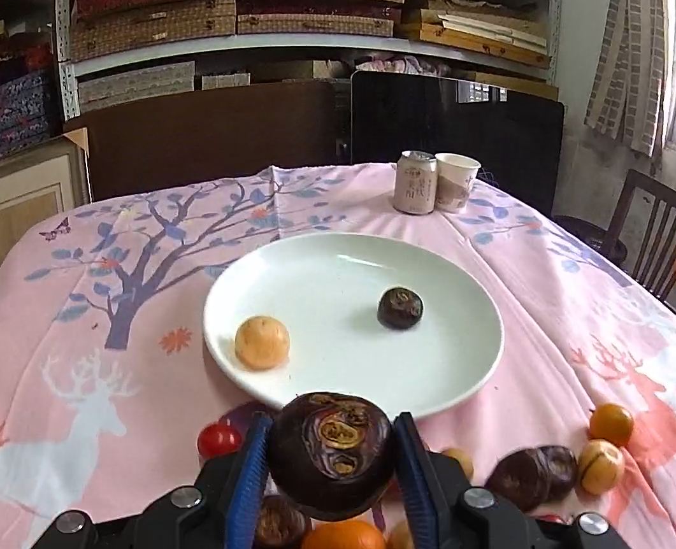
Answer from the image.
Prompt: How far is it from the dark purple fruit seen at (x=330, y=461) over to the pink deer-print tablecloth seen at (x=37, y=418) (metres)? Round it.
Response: 0.28

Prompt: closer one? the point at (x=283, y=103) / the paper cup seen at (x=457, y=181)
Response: paper cup seen at (x=457, y=181)

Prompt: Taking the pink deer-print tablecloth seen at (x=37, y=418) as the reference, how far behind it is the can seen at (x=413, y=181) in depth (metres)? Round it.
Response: 0.34

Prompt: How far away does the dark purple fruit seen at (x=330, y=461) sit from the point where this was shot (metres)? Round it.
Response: 0.10

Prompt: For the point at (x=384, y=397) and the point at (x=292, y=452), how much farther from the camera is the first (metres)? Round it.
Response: 0.18

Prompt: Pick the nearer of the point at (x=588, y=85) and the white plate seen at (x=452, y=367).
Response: white plate seen at (x=452, y=367)

